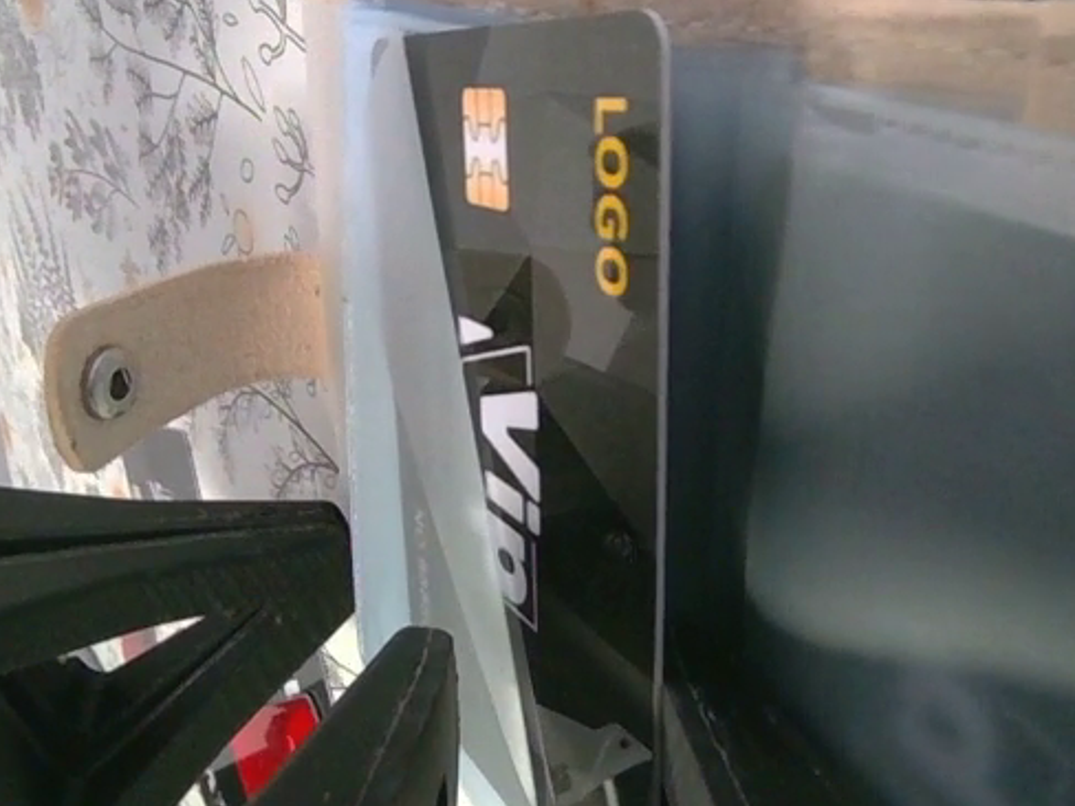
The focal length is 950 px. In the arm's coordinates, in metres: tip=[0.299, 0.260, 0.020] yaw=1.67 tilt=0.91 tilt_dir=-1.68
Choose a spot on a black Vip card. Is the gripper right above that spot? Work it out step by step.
Black Vip card: at (538, 93)
Going straight down, the gripper lands at: (565, 675)
Error right in the picture ≈ 0.000 m
Error up in the picture ≈ 0.057 m
Picture right, in the arm's axes = (cos(yaw), sin(yaw)) = (cos(1.67), sin(1.67)) = (-0.099, 0.995)
Picture up, in the arm's axes = (-sin(yaw), cos(yaw)) = (-0.995, -0.099)
Move = error right × picture right + error up × picture up = 0.000 × (-0.099, 0.995) + 0.057 × (-0.995, -0.099) = (-0.057, -0.006) m
New position = tip + move = (0.299, 0.260) + (-0.057, -0.006) = (0.242, 0.254) m
Distance to move = √((-0.057)² + (-0.006)²) = 0.057 m
Lined up (within 0.02 m)? 0.057 ≥ 0.02, so no
